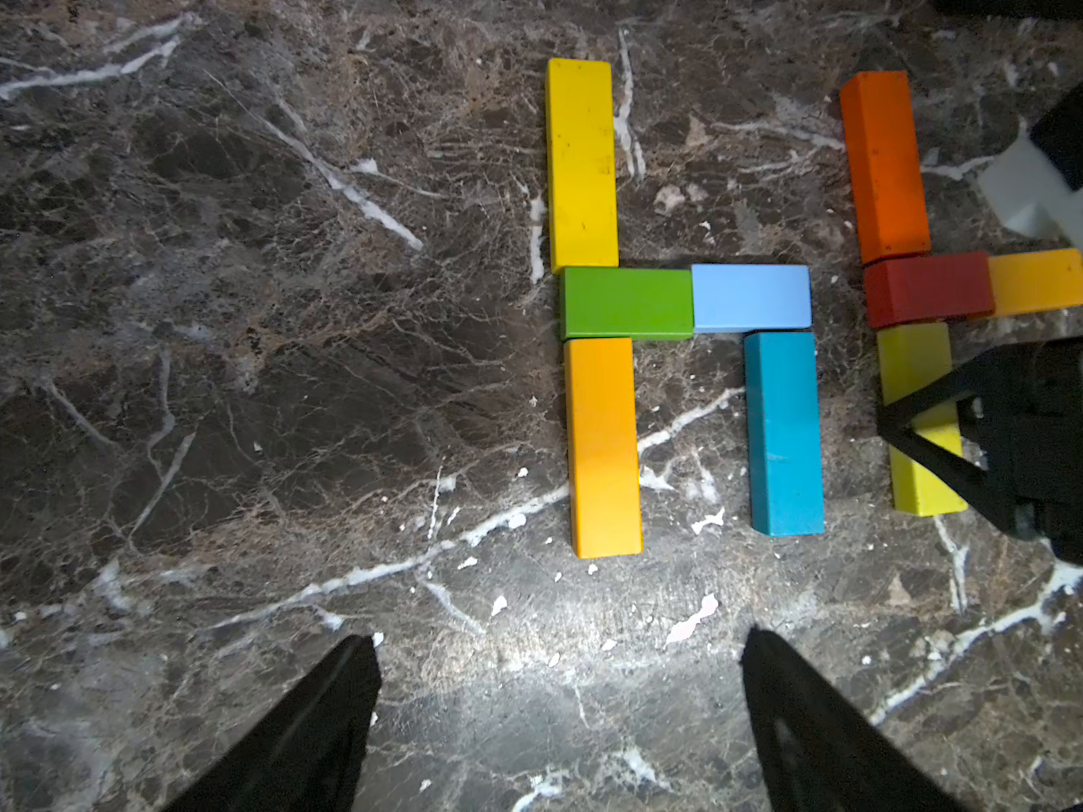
Query: Exceeds 1.3cm in width: the yellow bar at pixel (x=583, y=164)?
a: Yes b: No
Result: a
Query: What would the yellow bar at pixel (x=583, y=164) measure tip to tip?
a: 9.0cm b: 4.3cm
Result: a
Query: How wide does the hand have to open to take the amber bar at pixel (x=604, y=449)?
a: 28.0cm b: 3.1cm c: 13.4cm d: 6.4cm
Result: b
Query: I want to know how far the blue bar at pixel (x=783, y=433) is from the camera.
a: 73.6cm b: 11.6cm c: 21.5cm d: 39.8cm
Result: c
Query: distance from the green block at pixel (x=627, y=304) to the blue bar at pixel (x=783, y=433)?
a: 4.3cm b: 2.9cm c: 6.4cm d: 9.4cm
Result: d
